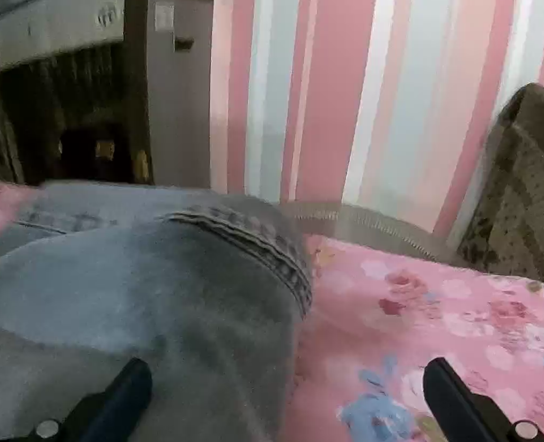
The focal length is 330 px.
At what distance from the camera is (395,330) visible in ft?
0.67

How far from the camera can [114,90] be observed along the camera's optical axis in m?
0.42

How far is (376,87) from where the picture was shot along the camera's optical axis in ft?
2.05

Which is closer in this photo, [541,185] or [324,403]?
[324,403]

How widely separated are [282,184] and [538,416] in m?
0.72

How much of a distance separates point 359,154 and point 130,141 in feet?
1.56

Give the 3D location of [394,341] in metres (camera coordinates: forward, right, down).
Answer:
(0.197, 0.081, 0.079)

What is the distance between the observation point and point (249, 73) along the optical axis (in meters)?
0.68

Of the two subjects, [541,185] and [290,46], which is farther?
[290,46]

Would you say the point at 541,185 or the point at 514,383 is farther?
the point at 541,185

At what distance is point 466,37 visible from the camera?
51.0cm

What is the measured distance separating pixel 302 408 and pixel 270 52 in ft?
2.20

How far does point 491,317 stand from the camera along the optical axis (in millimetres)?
216

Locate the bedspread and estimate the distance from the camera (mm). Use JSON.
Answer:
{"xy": [473, 340], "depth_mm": 197}

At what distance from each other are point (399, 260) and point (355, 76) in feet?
1.61

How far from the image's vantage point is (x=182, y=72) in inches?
21.97

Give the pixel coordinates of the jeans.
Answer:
[157,297]

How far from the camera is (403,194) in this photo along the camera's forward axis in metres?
0.73

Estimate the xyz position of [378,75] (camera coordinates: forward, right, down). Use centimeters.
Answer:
(61.3, 21.4, -30.6)
